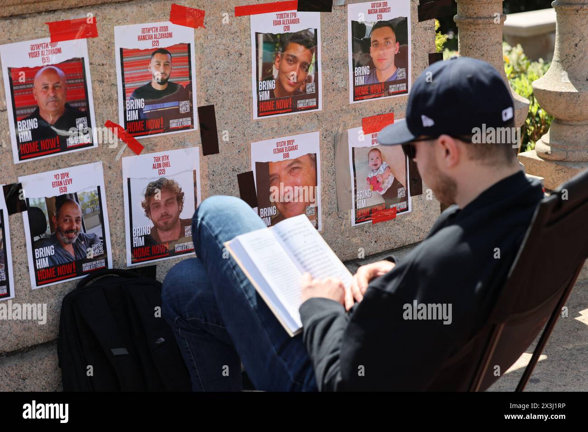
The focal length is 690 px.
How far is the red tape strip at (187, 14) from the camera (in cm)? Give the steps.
Opposite edges: (170, 13), (204, 20)
Real size: about 13.7 cm
Size in pixels = sqrt((204 - 170)^2 + (20 - 13)^2) = 35 px
Depth = focal length * real size / size in pixels = 690 * 13.7 / 35 = 270.1 cm
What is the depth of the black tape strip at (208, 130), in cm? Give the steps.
Opposite edges: (206, 105), (211, 154)
Real size: about 20.3 cm
Size in pixels = sqrt((211 - 206)^2 + (154 - 105)^2) = 49 px
Depth = focal length * real size / size in pixels = 690 * 20.3 / 49 = 285.9 cm
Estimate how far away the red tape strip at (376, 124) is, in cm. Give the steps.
Opposite edges: (362, 126), (394, 120)
Real size: about 15.4 cm
Size in pixels = sqrt((394 - 362)^2 + (126 - 120)^2) = 33 px
Depth = focal length * real size / size in pixels = 690 * 15.4 / 33 = 322.0 cm
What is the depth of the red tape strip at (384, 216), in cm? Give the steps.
Opposite edges: (371, 218), (396, 212)
Real size: about 12.5 cm
Size in pixels = sqrt((396 - 371)^2 + (218 - 212)^2) = 26 px
Depth = focal length * real size / size in pixels = 690 * 12.5 / 26 = 331.7 cm
